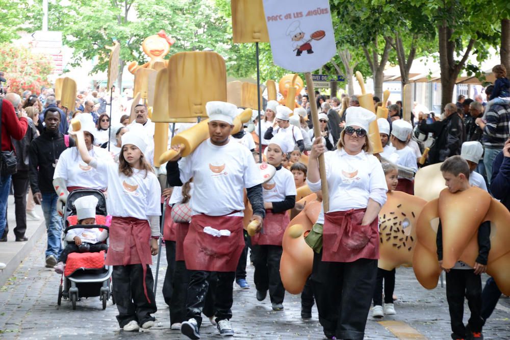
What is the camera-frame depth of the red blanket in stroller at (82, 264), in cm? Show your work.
Opposite edges: (64, 266), (105, 256)
Real span parallel to the image plane ≈ 40.6 cm
Span in pixels = sqrt((105 - 64)^2 + (266 - 256)^2) = 42 px
Focal length ≈ 1440 px
Depth = focal length * real span / span in pixels = 1440 * 40.6 / 42 = 1392.0 cm
